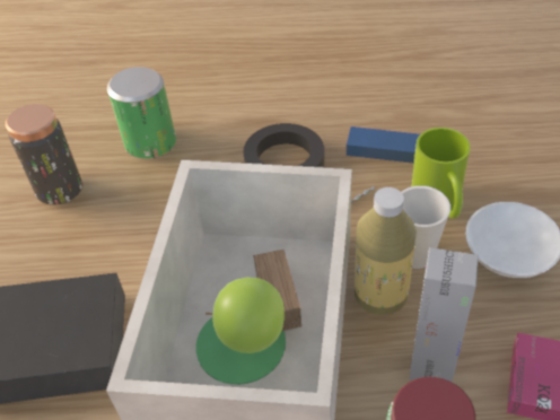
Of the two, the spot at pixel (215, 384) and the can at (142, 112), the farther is the can at (142, 112).
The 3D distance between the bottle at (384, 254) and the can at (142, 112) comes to 406 mm.
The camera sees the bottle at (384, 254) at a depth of 737 mm.
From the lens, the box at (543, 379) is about 716 mm away.
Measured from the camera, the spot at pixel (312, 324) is 814 mm away.
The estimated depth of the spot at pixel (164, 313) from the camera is 764 mm.
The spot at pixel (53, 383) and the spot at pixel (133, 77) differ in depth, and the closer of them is the spot at pixel (53, 383).
